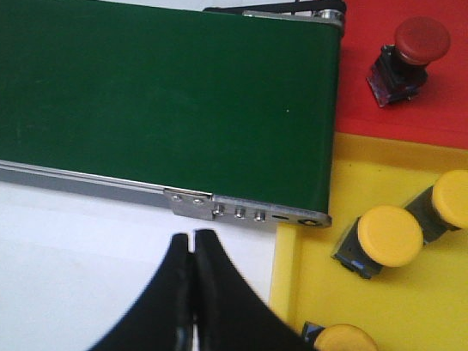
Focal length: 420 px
**Which answer, right or left, is the true side of the gripper where the orange-yellow cap at <344, 343> sits in the camera view?**
right

**Would shoving the red button at <422, 39> rightward bring it closer to the middle of the picture?**
no

**If the items were listed from top to bottom as they appear in the image, would the red button at <422, 39> come after the orange-yellow cap at <344, 343>?**
no

**To crop the yellow button at <388, 230> out of the photo while keeping the red button at <422, 39>, which edge should you trim from: bottom or top?**
bottom

**In a 180-degree rotated copy of this photo, is the gripper to the left of the orange-yellow cap at <344, 343>?**
no

**With col = int(2 * x / width), which index would the yellow tray at <411, 307> get, column 1 or column 0?**
column 1

